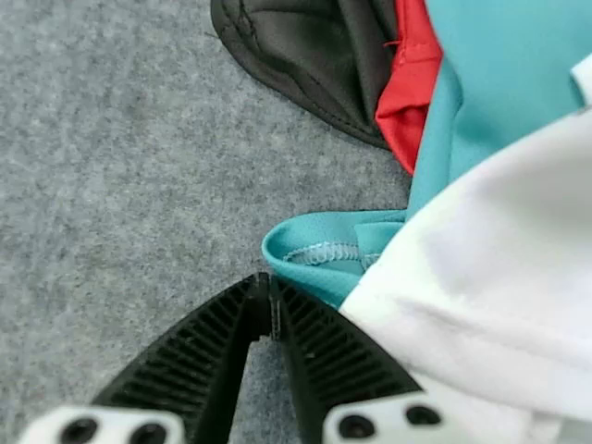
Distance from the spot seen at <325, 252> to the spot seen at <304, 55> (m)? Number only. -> 0.064
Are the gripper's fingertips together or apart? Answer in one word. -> Together
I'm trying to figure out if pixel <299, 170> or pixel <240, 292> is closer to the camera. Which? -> pixel <240, 292>
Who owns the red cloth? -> The photo can't show who owns it.
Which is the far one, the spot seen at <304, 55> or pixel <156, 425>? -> spot seen at <304, 55>
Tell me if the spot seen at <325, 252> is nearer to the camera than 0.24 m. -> yes
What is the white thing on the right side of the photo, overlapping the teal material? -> A piece of white fabric
